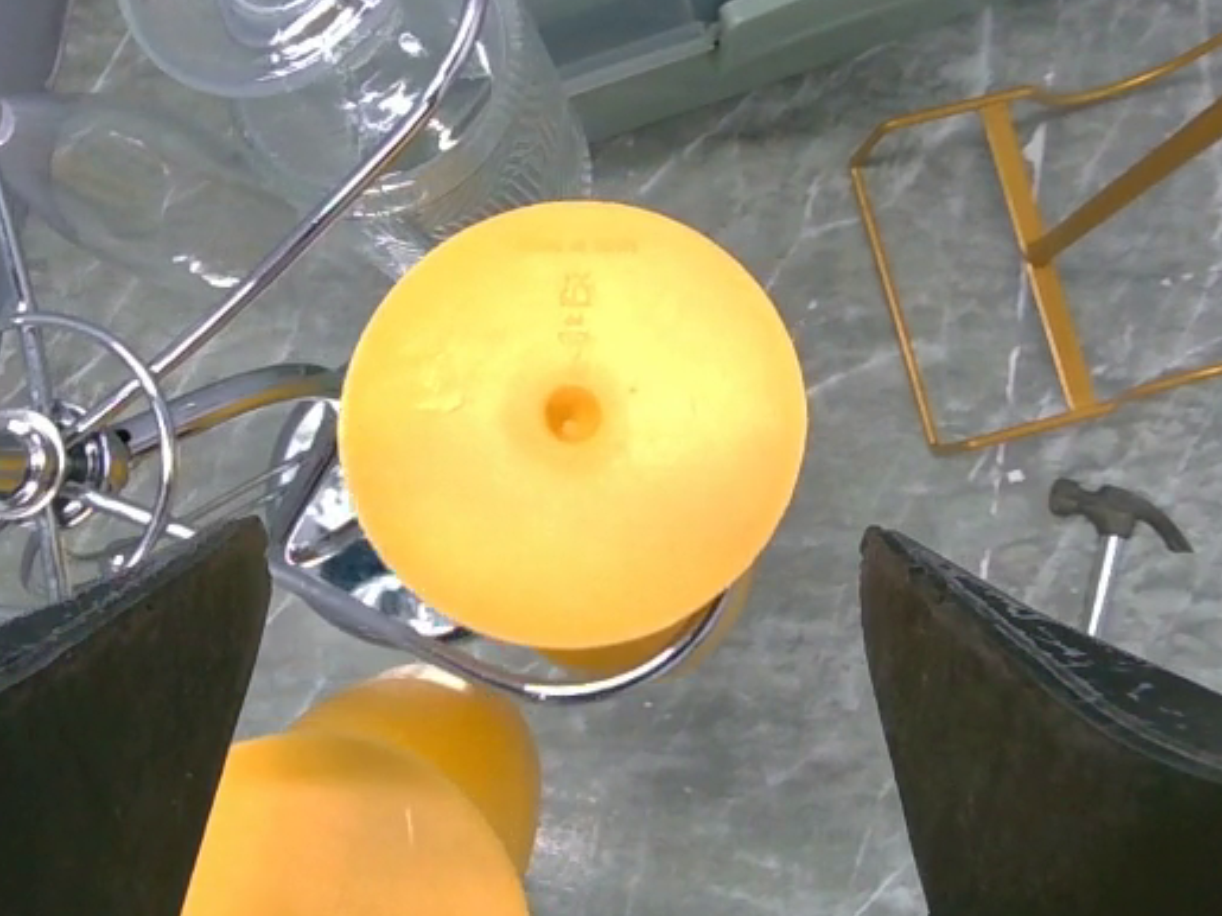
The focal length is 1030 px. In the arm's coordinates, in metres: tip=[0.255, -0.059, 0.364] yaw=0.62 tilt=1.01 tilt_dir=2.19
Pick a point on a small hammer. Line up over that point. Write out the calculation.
Small hammer: at (1111, 506)
Where the gripper would land: (562, 544)
Offset right in the picture ≈ 0.245 m
Offset up in the picture ≈ 0.022 m
Picture right, in the arm's axes = (cos(yaw), sin(yaw)) = (cos(0.62), sin(0.62)) = (0.814, 0.581)
Picture up, in the arm's axes = (-sin(yaw), cos(yaw)) = (-0.581, 0.814)
Move = offset right × picture right + offset up × picture up = 0.245 × (0.814, 0.581) + 0.022 × (-0.581, 0.814) = (0.187, 0.160) m
Target = tip + move = (0.255, -0.059) + (0.187, 0.160) = (0.442, 0.101) m
Length of the move = √(0.187² + 0.160²) = 0.246 m
Already lined up (within 0.02 m)? 0.246 ≥ 0.02, so no
